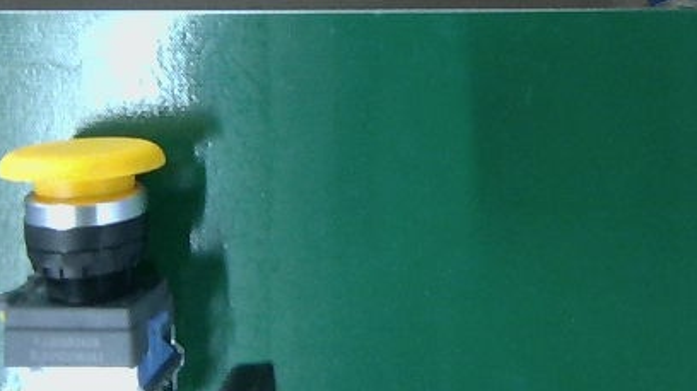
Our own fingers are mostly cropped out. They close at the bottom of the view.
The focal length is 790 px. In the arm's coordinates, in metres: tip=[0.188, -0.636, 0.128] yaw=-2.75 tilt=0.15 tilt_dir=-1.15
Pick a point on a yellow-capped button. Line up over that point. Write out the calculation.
Yellow-capped button: pixel (81, 168)
Spot straight below the gripper: (498, 305)
Error right in the picture ≈ -0.108 m
Error up in the picture ≈ 0.042 m
Picture right, in the arm's axes = (cos(yaw), sin(yaw)) = (cos(-2.75), sin(-2.75)) = (-0.924, -0.382)
Picture up, in the arm's axes = (-sin(yaw), cos(yaw)) = (0.382, -0.924)
Move = error right × picture right + error up × picture up = -0.108 × (-0.924, -0.382) + 0.042 × (0.382, -0.924) = (0.116, 0.002) m
Target = tip + move = (0.188, -0.636) + (0.116, 0.002) = (0.304, -0.634) m
Distance to move = √(0.116² + 0.002²) = 0.116 m
Lined up to begin with (within 0.02 m)? 0.116 ≥ 0.02, so no
